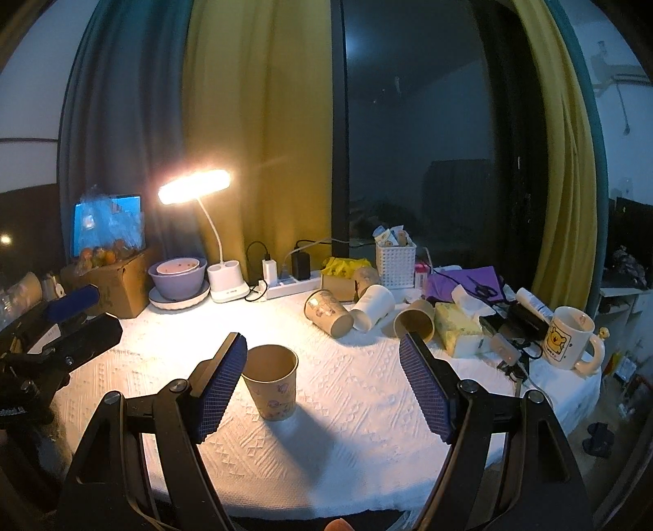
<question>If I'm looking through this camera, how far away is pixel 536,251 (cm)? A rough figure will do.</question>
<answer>78 cm</answer>
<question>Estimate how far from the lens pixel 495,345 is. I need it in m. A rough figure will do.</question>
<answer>0.32 m</answer>
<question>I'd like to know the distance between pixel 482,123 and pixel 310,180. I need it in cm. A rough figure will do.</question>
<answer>92 cm</answer>
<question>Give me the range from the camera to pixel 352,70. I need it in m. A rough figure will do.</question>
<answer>0.63 m</answer>
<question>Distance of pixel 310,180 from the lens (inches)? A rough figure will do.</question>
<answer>24 in</answer>
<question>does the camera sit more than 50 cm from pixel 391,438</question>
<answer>nope</answer>
